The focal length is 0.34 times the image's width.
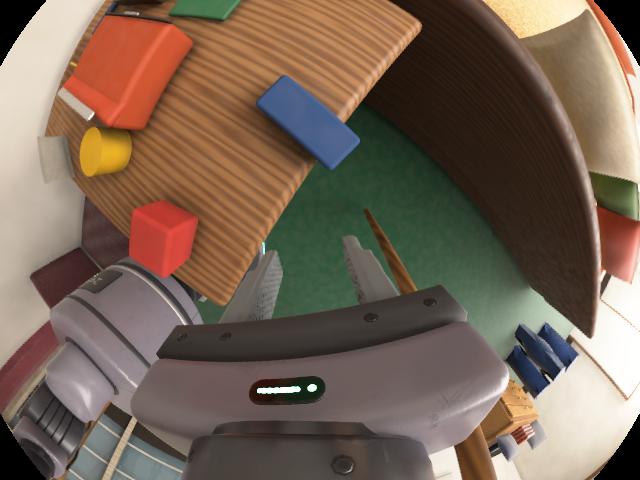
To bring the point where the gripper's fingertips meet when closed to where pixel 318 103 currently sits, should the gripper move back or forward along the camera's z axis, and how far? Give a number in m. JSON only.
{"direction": "forward", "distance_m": 0.038}

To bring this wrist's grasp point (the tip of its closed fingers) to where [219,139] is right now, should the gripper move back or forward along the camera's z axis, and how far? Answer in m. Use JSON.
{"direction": "forward", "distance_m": 0.097}

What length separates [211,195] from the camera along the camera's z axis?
31.0cm

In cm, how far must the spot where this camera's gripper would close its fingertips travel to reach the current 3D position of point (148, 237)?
24.0

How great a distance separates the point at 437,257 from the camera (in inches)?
47.50

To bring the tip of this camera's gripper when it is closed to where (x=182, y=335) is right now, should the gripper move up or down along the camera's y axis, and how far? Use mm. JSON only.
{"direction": "down", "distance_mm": 24}

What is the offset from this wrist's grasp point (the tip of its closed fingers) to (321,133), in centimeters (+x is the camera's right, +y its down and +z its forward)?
(0.9, -13.8, 5.0)

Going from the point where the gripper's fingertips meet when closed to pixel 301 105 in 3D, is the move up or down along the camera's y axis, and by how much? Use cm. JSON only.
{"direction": "up", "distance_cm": 17.1}

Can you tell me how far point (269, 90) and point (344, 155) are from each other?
0.123m

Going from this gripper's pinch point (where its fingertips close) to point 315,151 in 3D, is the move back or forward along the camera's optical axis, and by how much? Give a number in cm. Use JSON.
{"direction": "forward", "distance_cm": 5.7}

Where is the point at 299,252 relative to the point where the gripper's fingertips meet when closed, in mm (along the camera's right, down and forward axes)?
(-104, 54, 997)

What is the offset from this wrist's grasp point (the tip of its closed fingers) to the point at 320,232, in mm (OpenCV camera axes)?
(10, -53, 962)

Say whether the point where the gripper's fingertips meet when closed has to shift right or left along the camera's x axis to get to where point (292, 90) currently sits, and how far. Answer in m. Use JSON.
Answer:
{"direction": "left", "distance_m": 0.025}

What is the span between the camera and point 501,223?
3.111ft

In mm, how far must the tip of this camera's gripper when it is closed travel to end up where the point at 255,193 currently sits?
175

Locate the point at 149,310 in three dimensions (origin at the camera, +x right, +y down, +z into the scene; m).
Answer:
(-0.326, 0.135, 0.315)

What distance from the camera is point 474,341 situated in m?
0.043

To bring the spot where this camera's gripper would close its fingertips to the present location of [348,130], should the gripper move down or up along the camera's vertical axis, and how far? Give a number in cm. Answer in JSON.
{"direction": "up", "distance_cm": 14.2}

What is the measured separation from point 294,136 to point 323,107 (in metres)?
0.049

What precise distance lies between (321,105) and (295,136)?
0.049m
